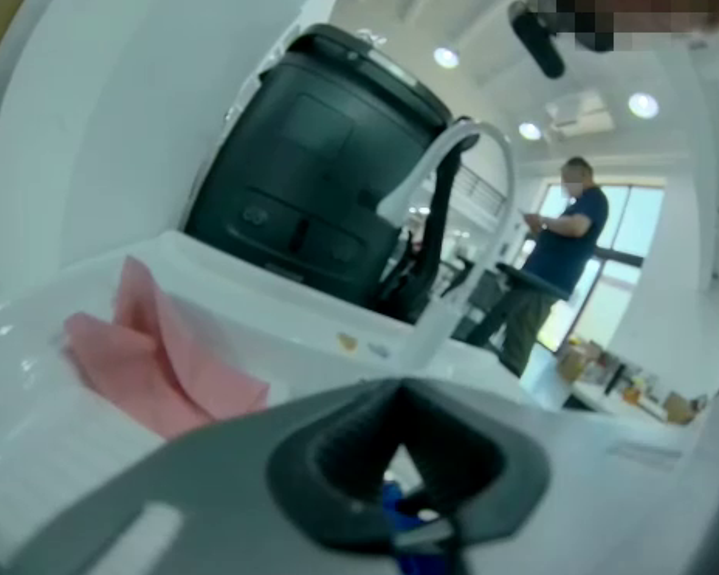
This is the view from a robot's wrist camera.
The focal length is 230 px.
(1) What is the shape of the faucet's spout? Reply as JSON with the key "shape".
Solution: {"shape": "curved arch"}
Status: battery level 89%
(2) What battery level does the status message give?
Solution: 89%
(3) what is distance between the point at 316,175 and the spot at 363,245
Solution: 8.2 inches.
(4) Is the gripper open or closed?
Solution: The gripper's position is hard to tell for certain, but its dark tips appear to meet or nearly meet.
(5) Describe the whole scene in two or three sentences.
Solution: The camera looks out over a white sink or basin with a pink cloth lying in it and a pale curved faucet at its edge. Behind it is a large dark boxy object, and farther back a person in a dark blue shirt stands in a bright room with tall windows. Various items are piled on a low white surface at the right.
